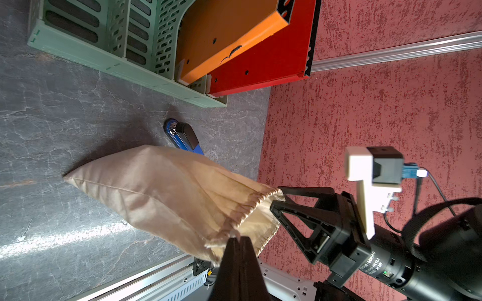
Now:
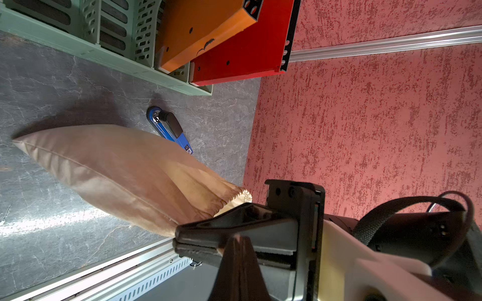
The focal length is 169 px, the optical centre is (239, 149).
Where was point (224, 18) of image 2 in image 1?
[254, 24]
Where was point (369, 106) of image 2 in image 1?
[384, 113]
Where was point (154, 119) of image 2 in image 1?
[171, 131]
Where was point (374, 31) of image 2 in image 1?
[383, 39]
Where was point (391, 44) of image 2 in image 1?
[402, 51]
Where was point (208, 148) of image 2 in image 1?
[222, 160]
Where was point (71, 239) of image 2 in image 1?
[87, 256]
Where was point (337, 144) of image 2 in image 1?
hidden
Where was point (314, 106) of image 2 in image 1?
[326, 116]
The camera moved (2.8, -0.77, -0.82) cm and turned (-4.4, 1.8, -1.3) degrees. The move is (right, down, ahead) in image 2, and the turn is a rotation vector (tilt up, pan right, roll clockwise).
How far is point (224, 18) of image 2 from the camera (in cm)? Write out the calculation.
Match in image 1: (254, 24)
Lens distortion: small, but non-square pixels can throw off triangulation
Estimated depth ≈ 16.9 cm
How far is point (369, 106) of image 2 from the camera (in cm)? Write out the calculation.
Match in image 1: (384, 113)
Lens distortion: small
Corrected for the turn = (384, 113) rotated by (4.4, -1.8, 1.3) degrees = (378, 104)
Disparity in x = 378 − 369 = 9 px, too small to triangulate
Estimated depth ≈ 65.1 cm
